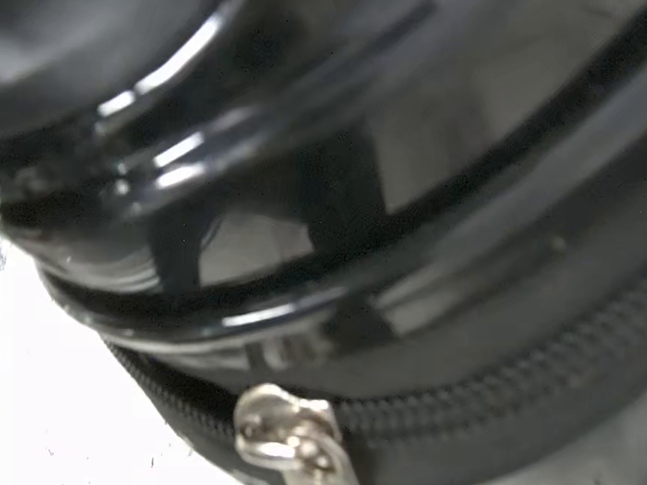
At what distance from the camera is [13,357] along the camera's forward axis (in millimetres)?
419

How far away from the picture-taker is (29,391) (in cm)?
37.1

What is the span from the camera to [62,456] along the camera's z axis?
0.307 metres

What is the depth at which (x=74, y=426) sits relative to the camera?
1.039 ft

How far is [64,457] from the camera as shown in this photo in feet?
0.998

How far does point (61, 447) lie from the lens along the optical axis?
0.313 meters

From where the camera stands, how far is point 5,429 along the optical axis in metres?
0.362
